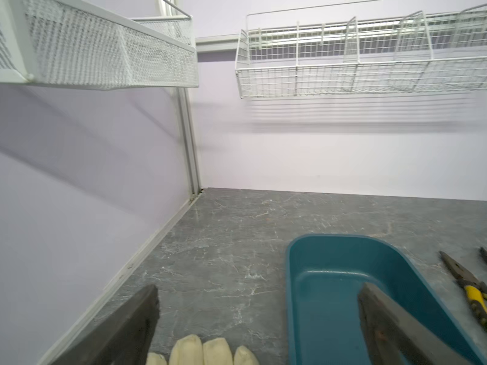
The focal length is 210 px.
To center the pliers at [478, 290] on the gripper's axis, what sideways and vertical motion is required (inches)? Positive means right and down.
12.5, 6.9
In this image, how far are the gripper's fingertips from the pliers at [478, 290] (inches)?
15.1
